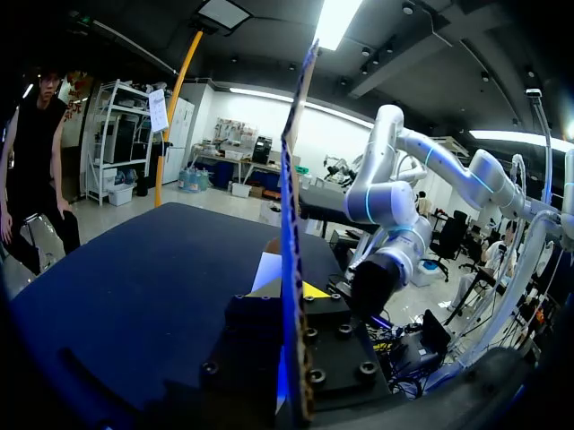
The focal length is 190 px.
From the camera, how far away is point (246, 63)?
3668mm

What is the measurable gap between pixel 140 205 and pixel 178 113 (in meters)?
2.253

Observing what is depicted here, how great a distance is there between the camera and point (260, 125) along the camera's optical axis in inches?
180.68

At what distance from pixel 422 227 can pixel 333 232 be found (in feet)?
6.474

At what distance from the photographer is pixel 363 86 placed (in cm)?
310.0

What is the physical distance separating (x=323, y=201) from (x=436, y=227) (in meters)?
5.363

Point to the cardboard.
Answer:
(291, 179)

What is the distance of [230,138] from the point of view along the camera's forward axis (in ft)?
15.129

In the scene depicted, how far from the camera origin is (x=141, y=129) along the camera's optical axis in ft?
8.371

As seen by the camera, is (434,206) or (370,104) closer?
(370,104)

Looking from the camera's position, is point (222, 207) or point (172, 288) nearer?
point (172, 288)

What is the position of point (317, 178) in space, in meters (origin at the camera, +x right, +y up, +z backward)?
(0.659, 0.729, -4.337)

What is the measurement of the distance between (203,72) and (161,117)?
4.628 m

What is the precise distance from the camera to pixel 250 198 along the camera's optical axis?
4.110m

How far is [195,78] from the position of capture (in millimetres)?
3590

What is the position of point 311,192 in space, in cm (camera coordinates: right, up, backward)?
(22.6, 17.6, -185.6)

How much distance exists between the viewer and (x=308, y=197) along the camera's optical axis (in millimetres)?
1543

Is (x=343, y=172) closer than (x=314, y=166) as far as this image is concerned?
Yes
